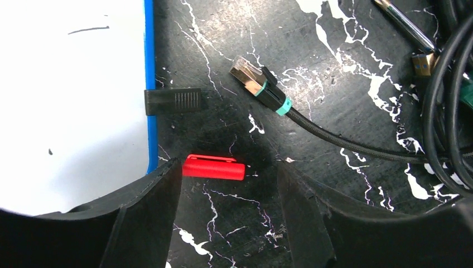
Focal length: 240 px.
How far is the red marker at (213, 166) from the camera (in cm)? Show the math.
Real size ≈ 1.4 cm
Endpoints: (213, 177), (214, 156)
Size in pixels = √((214 - 213)² + (177 - 156)²) = 21 px
Depth = focal length · real size / size in pixels = 240 · 1.4 / 21 = 16.0 cm
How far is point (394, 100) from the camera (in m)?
0.156
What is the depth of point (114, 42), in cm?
10.9
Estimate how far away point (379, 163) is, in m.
0.168
